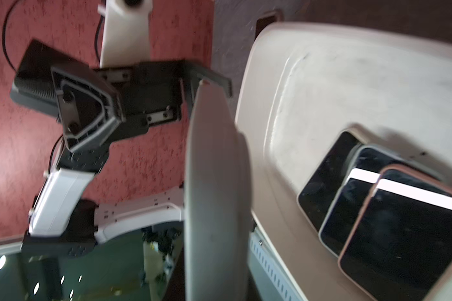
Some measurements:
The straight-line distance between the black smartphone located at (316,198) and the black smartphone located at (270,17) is 30.7 centimetres.
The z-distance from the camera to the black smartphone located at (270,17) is 41.2 centimetres.
